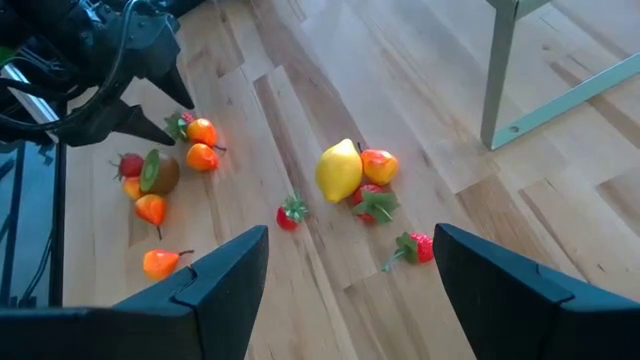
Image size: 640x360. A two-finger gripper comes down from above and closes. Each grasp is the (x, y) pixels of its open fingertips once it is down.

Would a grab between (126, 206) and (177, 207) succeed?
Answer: Yes

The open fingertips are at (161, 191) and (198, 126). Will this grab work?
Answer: No

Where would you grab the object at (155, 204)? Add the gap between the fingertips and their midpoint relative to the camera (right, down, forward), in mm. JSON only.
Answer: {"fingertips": [[149, 227], [178, 156]], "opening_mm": 90, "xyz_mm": [-191, 13, 380]}

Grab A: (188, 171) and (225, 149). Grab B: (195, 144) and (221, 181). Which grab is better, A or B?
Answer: A

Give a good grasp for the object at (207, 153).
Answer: [[189, 175], [224, 148]]

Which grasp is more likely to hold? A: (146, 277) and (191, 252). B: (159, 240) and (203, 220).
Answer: A

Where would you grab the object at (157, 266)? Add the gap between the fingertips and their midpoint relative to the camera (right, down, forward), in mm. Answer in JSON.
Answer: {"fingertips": [[160, 290], [175, 242]], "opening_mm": 50, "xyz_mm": [-167, 92, 340]}

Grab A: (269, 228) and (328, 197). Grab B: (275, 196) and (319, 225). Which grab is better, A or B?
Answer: B

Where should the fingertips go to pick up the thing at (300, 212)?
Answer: [[274, 207], [311, 221]]

